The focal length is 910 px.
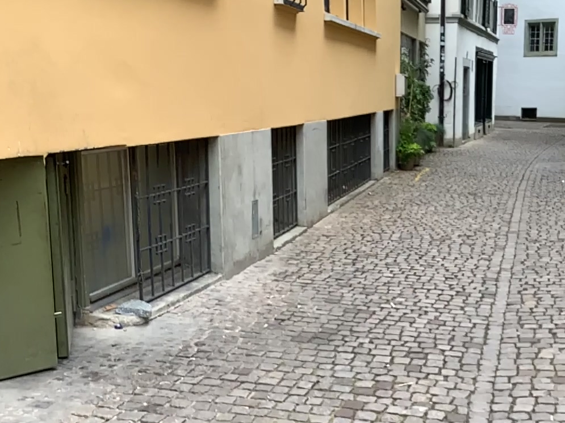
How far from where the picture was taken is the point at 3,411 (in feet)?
13.0

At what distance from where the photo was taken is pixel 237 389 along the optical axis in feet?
14.1

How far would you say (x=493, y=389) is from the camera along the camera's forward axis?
166 inches

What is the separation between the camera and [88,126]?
15.6ft

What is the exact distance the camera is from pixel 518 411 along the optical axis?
3932 mm

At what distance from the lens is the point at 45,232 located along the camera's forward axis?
460cm

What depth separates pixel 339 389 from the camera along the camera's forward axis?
4293 millimetres

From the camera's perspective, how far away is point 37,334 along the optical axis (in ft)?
15.0
